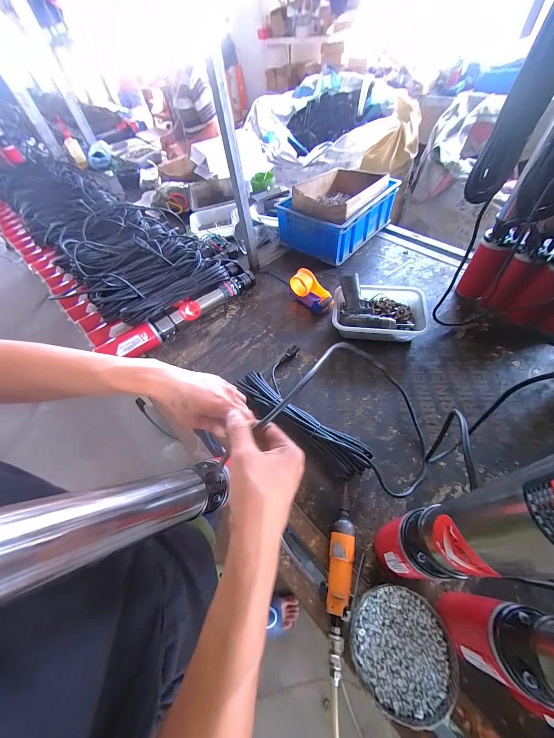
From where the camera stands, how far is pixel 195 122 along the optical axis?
1639 millimetres

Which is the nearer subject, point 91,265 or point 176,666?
point 176,666

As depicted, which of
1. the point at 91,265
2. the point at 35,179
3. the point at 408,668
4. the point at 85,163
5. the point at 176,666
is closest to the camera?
the point at 176,666

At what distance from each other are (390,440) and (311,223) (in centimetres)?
75.0

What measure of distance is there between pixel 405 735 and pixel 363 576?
6.68 inches

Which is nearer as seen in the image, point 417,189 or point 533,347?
point 533,347

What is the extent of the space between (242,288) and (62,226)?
33.04 inches

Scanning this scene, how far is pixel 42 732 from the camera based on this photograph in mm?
166

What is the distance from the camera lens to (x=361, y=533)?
0.50 meters

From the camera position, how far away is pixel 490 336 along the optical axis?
2.427 feet

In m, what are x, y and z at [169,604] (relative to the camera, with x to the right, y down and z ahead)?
(-0.133, 0.292, 0.329)

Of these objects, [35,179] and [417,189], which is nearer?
[35,179]

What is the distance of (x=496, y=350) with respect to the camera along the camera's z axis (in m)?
0.72

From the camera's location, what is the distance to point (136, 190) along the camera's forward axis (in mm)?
1561

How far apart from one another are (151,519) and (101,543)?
5.8cm

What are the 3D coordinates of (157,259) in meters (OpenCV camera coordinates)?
(-0.399, -0.366, 0.888)

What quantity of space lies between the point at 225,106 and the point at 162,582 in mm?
937

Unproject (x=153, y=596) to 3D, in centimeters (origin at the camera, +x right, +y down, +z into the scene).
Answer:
(-14.4, 26.6, 31.0)

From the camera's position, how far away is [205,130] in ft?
5.45

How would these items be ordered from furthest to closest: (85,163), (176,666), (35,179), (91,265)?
(85,163), (35,179), (91,265), (176,666)

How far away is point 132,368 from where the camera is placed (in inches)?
13.08

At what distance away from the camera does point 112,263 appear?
36.63 inches

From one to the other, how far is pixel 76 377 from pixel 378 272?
0.95 meters
